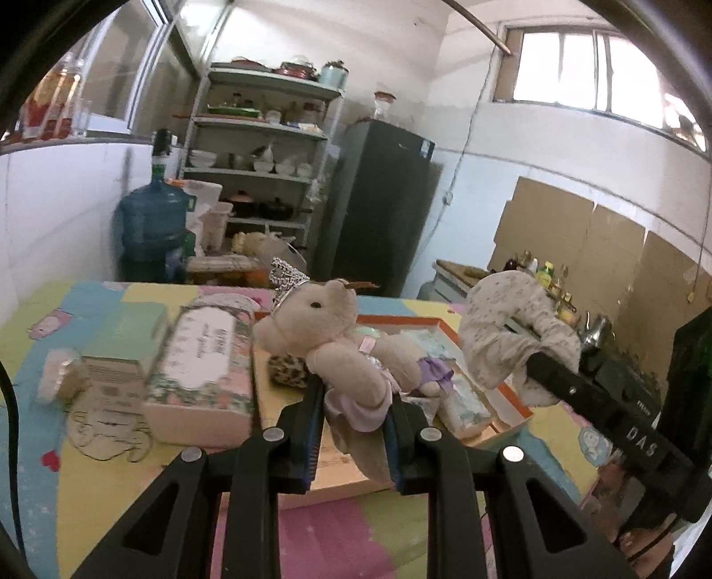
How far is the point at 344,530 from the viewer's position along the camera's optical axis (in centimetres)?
15.0

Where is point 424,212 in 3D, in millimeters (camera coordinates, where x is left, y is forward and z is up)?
(-579, 2065, 802)

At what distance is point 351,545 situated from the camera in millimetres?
140

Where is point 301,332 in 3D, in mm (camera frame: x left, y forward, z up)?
(22, 113, -9)

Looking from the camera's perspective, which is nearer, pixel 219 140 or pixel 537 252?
pixel 537 252

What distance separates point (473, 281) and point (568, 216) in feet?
2.36

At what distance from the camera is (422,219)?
2082 mm

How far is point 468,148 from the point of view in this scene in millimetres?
1645

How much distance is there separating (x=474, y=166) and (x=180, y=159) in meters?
2.00

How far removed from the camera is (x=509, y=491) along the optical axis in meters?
0.05

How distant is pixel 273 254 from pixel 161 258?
460mm

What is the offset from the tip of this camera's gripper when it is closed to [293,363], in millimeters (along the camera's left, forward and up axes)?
(59, 131, -16)

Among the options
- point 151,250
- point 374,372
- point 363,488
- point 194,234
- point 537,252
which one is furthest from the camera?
point 537,252

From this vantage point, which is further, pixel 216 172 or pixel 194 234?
pixel 216 172

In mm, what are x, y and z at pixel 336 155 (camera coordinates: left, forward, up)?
(140, 1972, 1268)

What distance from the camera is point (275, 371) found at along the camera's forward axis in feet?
0.85

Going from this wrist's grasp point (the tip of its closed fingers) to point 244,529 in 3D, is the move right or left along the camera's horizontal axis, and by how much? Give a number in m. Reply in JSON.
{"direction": "left", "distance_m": 0.024}

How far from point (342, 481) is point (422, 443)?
15.1 centimetres

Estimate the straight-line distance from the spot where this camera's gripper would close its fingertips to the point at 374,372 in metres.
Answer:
0.03

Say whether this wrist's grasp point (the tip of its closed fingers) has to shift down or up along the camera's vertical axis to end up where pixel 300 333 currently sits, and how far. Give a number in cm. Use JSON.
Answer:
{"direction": "up", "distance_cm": 2.5}

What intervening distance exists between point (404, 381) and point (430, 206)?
2.22 meters

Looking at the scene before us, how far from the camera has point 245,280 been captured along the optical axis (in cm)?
94.3

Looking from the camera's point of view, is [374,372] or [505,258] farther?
[505,258]

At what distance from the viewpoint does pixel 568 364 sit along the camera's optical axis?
13.2cm

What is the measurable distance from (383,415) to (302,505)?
5.02 inches

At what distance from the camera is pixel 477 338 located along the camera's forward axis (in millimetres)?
186

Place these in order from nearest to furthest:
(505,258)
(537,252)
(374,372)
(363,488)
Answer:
(374,372)
(363,488)
(537,252)
(505,258)
